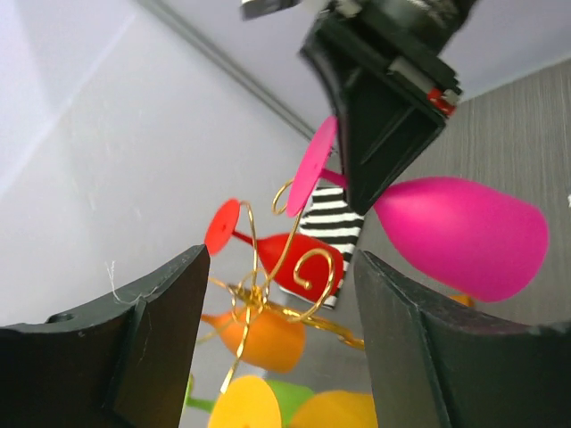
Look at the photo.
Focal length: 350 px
Checking the surface at [227, 361] against the surface at [16, 86], the one with less depth is the surface at [16, 86].
From the lens, the surface at [153, 70] is about 74.6 cm away.
When the surface at [171, 205] and the surface at [523, 158] are compared by camera distance, the farther is the surface at [171, 205].
Measured from the camera, the surface at [316, 158] is 23.5 cm away.
The surface at [20, 208] appears at a camera distance of 56.2 cm.
A string stretched from the surface at [153, 70] to the surface at [171, 205] would measure 29.6 cm.
